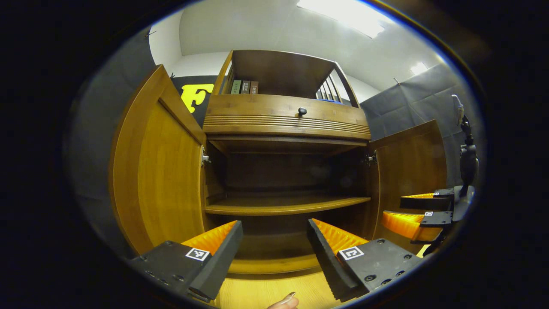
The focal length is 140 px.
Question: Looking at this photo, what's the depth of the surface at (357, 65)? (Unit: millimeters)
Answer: 1348 mm

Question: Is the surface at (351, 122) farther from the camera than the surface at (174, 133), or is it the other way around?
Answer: the surface at (351, 122)

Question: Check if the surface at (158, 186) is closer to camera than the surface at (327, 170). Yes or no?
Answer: yes

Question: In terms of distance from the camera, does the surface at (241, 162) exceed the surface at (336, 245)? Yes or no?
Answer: yes

